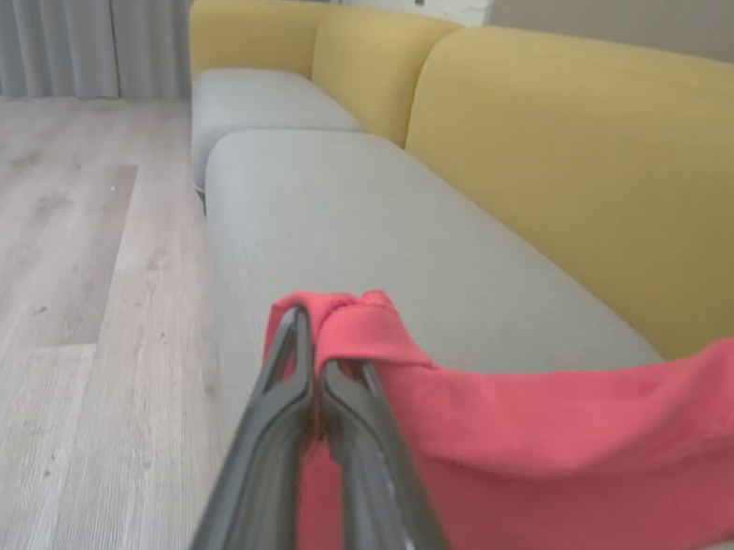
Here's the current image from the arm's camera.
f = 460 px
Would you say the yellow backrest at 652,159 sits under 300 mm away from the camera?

No.

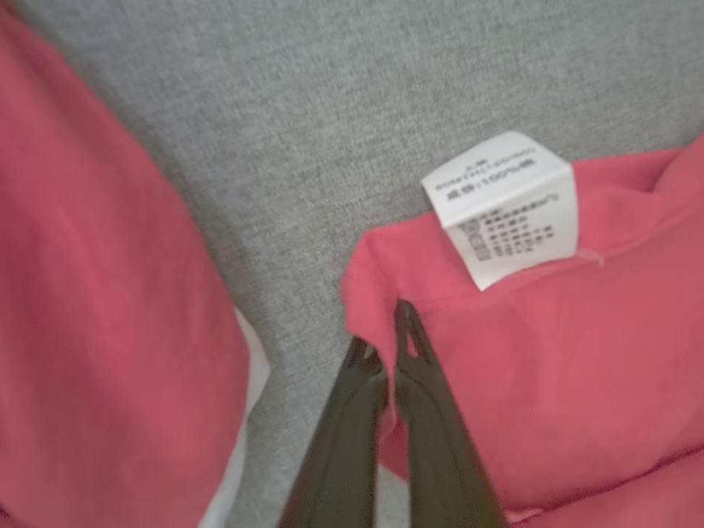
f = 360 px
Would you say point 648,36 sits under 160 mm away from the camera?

Yes.

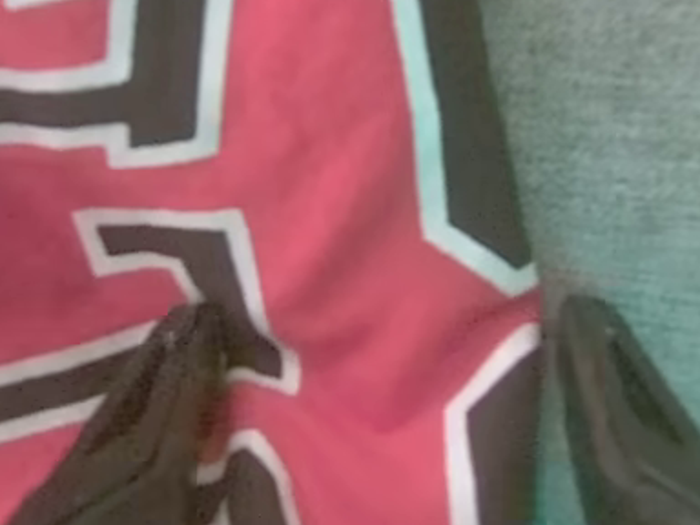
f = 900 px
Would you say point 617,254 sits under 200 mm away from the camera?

Yes.

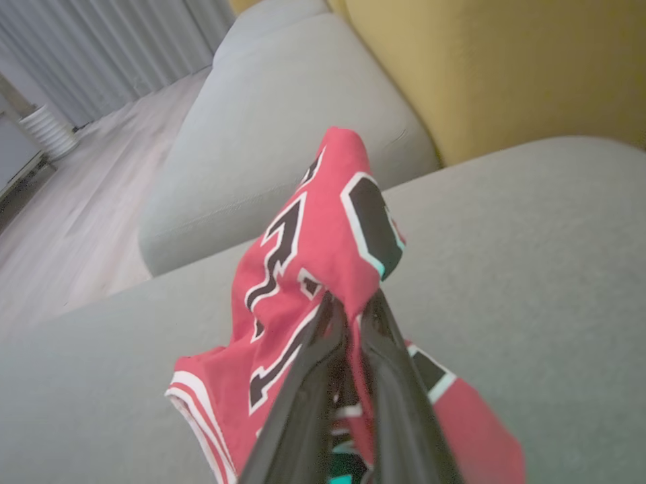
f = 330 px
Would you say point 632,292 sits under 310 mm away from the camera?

Yes.

